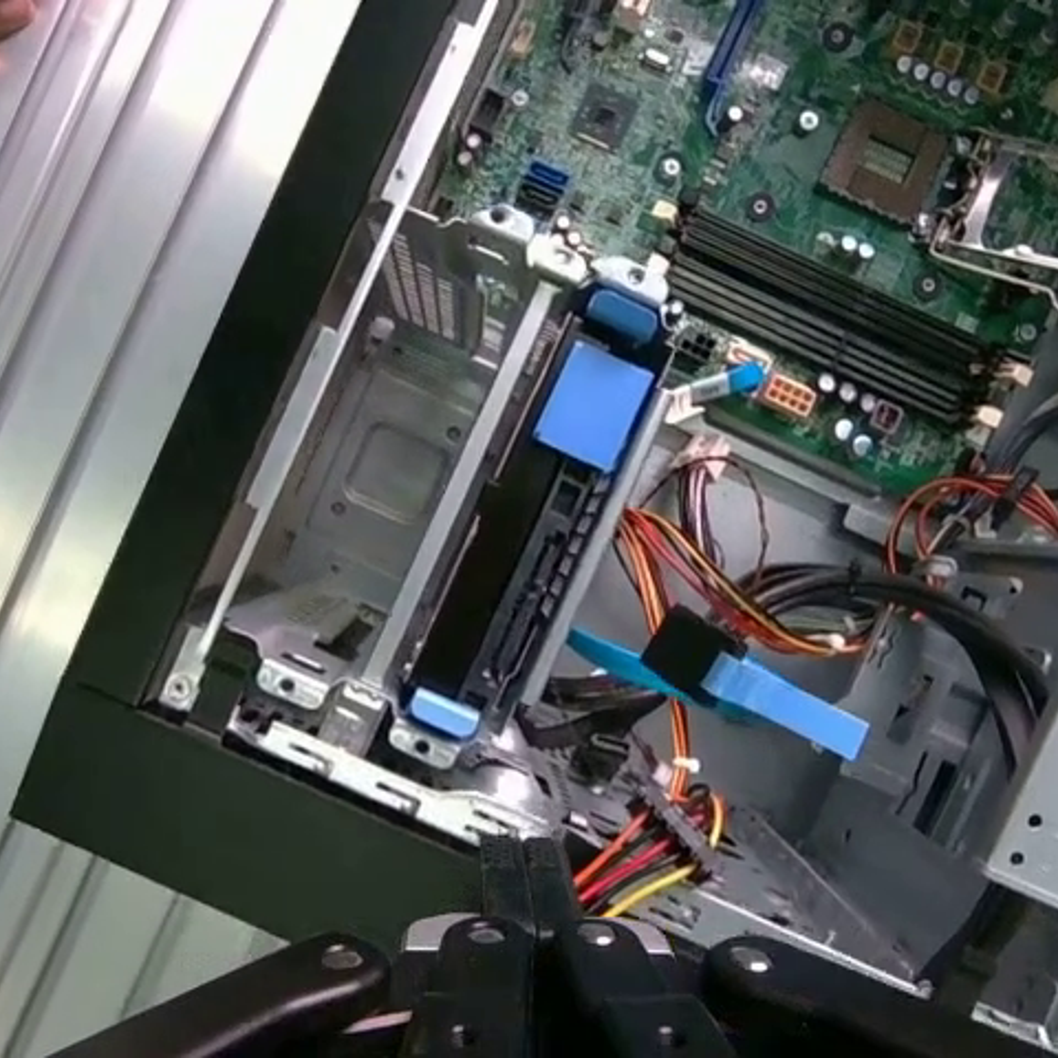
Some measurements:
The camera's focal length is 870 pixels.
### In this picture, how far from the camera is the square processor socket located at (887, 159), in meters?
0.346

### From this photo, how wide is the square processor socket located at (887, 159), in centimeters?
4.1

